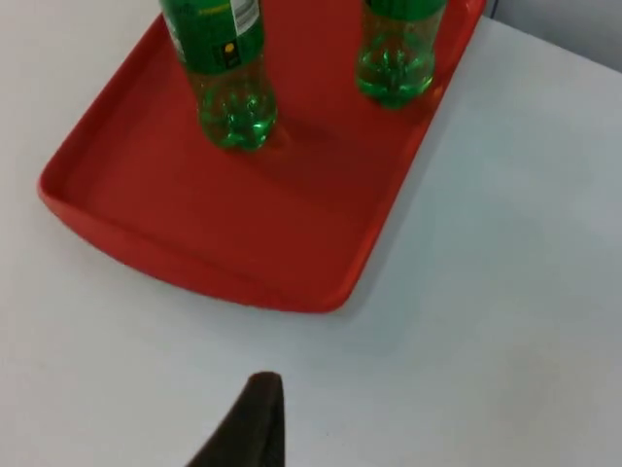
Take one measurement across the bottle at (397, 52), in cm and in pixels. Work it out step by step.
True span: about 5.4 cm
Opposite edges: (360, 49), (433, 55)
Span in the image = sqrt((433 - 360)^2 + (55 - 49)^2) = 73 px
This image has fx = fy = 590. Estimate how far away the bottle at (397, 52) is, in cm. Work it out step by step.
Distance = focal length * true span / span in the image = 590 * 5.4 / 73 = 43.6 cm
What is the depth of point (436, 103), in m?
0.476
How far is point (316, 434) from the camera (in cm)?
37.8
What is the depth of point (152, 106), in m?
0.493
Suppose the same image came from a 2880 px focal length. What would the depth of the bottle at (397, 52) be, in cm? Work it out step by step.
Distance = focal length * true span / span in the image = 2880 * 5.4 / 73 = 213.0 cm
